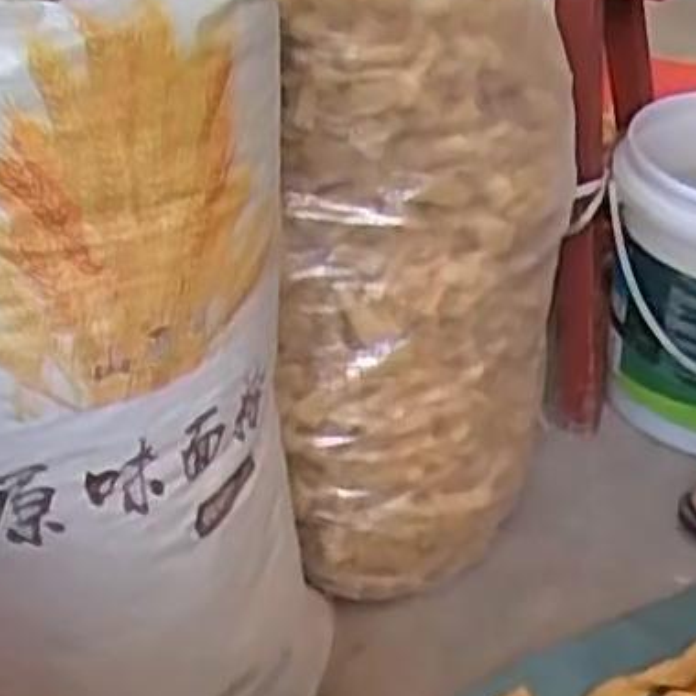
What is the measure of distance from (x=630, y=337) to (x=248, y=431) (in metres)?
0.534

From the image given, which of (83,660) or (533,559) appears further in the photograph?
(533,559)

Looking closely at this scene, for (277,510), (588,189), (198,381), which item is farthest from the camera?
(588,189)

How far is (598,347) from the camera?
1191 mm

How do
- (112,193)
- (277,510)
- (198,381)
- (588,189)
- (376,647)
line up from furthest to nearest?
(588,189), (376,647), (277,510), (198,381), (112,193)

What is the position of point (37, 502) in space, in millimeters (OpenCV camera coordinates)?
(-144, 72, 595)

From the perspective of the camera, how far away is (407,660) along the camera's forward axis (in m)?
0.988

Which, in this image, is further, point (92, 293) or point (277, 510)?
point (277, 510)

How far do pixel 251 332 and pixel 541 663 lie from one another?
1.206ft

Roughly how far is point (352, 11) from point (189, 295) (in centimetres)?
24.2

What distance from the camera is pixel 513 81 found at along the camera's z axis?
2.718 feet

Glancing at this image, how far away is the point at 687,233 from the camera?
101.6 centimetres

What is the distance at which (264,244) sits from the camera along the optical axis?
0.643 meters

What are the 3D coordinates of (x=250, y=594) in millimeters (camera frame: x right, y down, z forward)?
(-57, 144, 737)

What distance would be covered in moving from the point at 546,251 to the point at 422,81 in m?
0.202

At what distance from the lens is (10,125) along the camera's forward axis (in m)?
0.519

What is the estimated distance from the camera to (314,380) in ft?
2.853

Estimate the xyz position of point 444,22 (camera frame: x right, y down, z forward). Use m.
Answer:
(0.059, -0.200, 0.768)

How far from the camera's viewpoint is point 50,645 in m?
0.633

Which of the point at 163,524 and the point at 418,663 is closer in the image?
the point at 163,524

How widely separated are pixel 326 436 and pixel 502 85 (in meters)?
0.270

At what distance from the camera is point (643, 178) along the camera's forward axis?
105.3 cm

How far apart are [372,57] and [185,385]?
25.5 cm
